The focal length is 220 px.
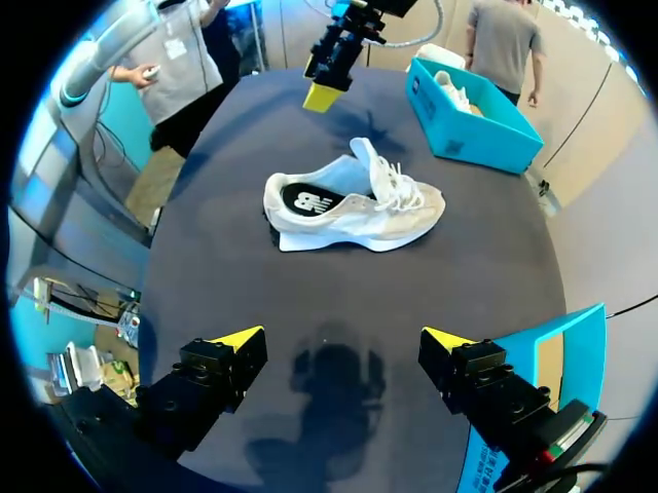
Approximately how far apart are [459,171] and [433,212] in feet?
0.70

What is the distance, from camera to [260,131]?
464 millimetres

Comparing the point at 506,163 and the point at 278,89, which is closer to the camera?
the point at 506,163

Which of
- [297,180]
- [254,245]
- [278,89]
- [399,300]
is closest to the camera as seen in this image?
[297,180]

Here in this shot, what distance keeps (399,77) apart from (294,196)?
74.7 centimetres

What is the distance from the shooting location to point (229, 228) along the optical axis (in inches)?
14.18

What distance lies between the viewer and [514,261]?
0.35m

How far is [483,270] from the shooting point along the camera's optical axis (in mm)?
340

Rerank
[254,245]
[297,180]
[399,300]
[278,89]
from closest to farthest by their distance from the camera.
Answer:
[297,180], [399,300], [254,245], [278,89]

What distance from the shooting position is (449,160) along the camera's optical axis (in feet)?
1.44

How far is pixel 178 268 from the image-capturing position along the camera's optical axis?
1.075 feet

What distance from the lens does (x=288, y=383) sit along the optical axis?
269mm

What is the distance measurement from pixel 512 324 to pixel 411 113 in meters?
0.59

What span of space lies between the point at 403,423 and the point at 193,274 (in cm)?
43.4

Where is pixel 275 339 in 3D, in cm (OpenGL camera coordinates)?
(-10.3, -13.0, -29.4)

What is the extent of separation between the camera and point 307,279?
330 millimetres

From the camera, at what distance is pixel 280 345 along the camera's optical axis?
0.954 feet

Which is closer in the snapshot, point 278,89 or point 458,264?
point 458,264

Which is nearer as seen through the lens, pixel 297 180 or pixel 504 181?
pixel 297 180

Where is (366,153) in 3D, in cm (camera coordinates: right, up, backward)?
(2.8, 12.3, -24.7)

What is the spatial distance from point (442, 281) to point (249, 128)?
58.2cm

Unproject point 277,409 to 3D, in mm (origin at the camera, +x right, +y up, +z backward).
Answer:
(-101, -236, -252)

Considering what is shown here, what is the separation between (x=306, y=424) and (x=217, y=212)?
0.41 metres
